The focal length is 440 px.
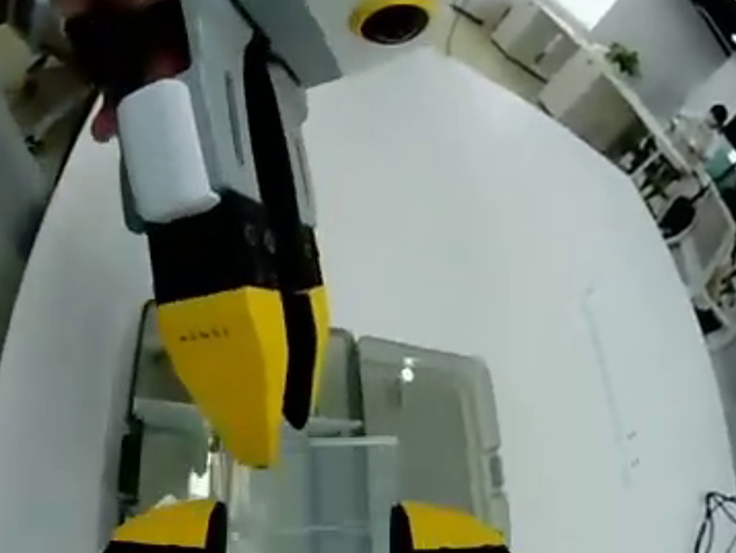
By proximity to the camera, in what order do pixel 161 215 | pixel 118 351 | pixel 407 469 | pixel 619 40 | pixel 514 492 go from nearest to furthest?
pixel 161 215 → pixel 118 351 → pixel 407 469 → pixel 514 492 → pixel 619 40

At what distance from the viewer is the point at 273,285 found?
4.39 inches

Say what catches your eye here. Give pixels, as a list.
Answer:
- box (153, 428)

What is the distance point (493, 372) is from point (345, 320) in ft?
0.47

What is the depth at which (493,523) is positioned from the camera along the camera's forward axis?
0.803ft

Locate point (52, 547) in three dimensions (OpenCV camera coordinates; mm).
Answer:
(-148, 130, 138)

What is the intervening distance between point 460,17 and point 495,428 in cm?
490.6

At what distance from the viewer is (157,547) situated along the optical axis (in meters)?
0.07

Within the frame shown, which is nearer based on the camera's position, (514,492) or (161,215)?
(161,215)

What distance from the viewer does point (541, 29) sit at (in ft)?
12.38

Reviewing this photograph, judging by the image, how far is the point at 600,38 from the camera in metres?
4.08

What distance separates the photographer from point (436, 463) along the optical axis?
25.0cm

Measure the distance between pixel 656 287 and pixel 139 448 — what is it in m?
0.88

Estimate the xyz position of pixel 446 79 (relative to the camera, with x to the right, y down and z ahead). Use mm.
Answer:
(136, -324, 663)

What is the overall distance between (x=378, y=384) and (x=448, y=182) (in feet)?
0.94

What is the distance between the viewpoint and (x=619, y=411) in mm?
435

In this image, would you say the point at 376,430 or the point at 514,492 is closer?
the point at 376,430

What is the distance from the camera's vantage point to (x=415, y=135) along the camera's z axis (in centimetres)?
49.5
